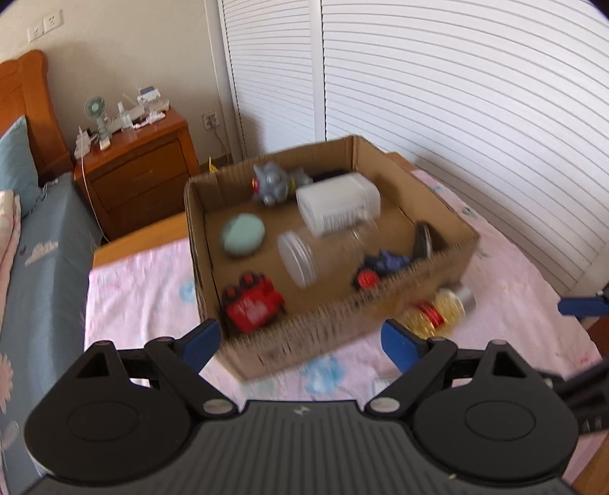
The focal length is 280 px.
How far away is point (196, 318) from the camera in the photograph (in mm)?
283

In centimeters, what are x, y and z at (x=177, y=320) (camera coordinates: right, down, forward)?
(-13.3, 7.0, 28.2)

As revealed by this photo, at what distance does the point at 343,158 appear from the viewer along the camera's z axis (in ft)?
1.34

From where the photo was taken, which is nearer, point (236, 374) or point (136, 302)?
point (236, 374)

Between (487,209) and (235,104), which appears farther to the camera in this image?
(235,104)

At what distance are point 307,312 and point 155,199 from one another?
1.00 m

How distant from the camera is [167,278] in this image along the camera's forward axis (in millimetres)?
321

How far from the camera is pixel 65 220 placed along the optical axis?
616 millimetres

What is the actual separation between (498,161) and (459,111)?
4.51 inches

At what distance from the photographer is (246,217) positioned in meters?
0.33

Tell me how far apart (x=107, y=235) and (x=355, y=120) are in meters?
1.01

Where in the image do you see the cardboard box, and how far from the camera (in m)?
[342, 335], 0.230 m

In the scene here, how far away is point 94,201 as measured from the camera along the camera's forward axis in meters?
0.84

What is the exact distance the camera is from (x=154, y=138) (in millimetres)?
860

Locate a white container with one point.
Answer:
(338, 206)

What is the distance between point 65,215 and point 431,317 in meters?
0.94

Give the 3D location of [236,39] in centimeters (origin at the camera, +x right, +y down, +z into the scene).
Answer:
(-27.7, -93.7, 94.4)

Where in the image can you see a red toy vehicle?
[253,308]

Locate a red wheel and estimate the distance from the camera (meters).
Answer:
[367, 278], 0.249 meters

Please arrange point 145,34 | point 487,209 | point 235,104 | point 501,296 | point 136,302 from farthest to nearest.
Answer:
point 235,104
point 145,34
point 487,209
point 136,302
point 501,296

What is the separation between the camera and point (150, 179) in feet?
3.14

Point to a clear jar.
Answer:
(319, 255)
